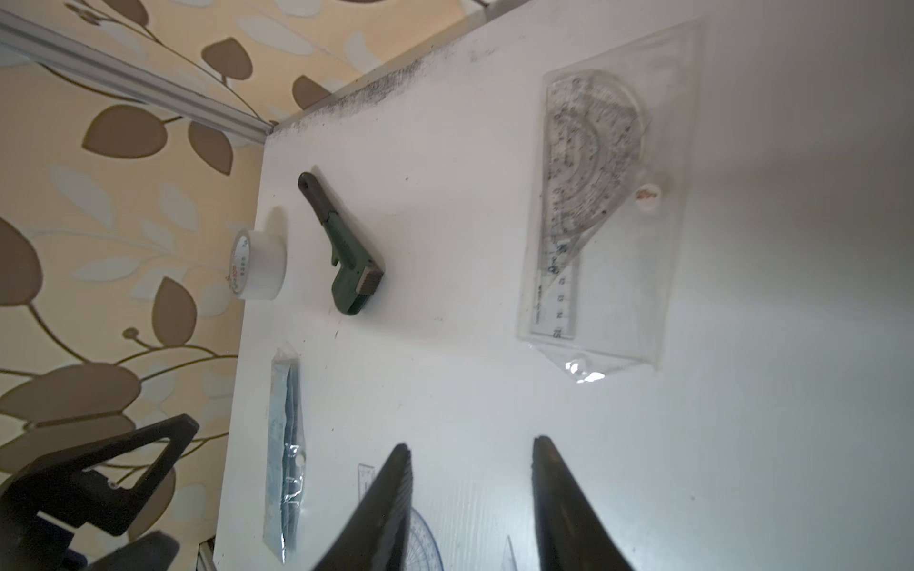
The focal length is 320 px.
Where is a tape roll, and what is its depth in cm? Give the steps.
Location: (258, 251)
Opposite edges: (254, 299), (260, 232)
Apparent size = sqrt((260 - 254)^2 + (299 - 232)^2) = 67 px
Actual size: about 8.9 cm
Depth = focal length * actual size / apparent size = 320 * 8.9 / 67 = 42.5 cm
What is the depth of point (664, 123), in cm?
17.3
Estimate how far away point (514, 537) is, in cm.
20.7
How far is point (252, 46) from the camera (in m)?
0.374
